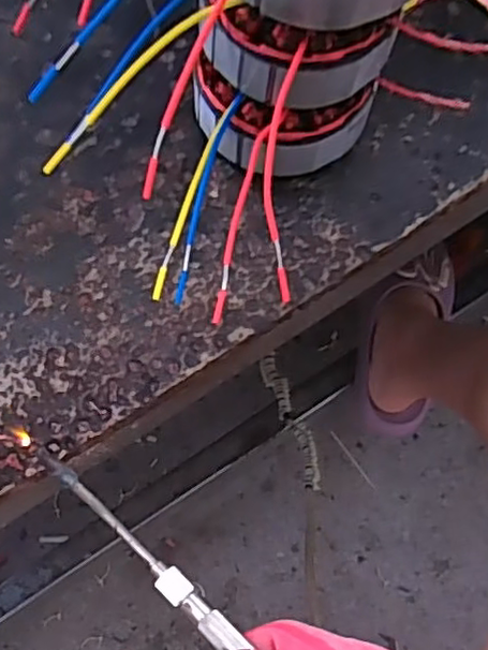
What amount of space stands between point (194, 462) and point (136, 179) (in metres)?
0.404

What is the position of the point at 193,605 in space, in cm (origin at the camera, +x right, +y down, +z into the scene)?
(-2.1, 11.7, 26.4)

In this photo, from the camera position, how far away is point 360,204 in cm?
37.9

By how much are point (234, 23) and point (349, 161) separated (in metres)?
0.097

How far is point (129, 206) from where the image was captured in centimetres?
37.2

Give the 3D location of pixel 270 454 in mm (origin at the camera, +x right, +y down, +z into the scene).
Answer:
(33, 172, 873)

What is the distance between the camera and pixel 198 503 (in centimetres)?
85.1

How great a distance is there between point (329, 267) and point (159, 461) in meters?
0.575

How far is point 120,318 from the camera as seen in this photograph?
347mm

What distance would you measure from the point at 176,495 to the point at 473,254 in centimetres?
52.9

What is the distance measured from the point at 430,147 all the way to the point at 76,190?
0.186 m

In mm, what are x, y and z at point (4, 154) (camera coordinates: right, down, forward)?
(-127, -84, 381)

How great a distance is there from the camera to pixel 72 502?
2.750 feet

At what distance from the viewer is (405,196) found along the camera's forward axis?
0.382 m

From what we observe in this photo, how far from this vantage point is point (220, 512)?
2.781 feet

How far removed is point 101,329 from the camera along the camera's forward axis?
1.126 ft

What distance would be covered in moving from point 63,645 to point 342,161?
674mm

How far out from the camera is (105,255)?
360 mm
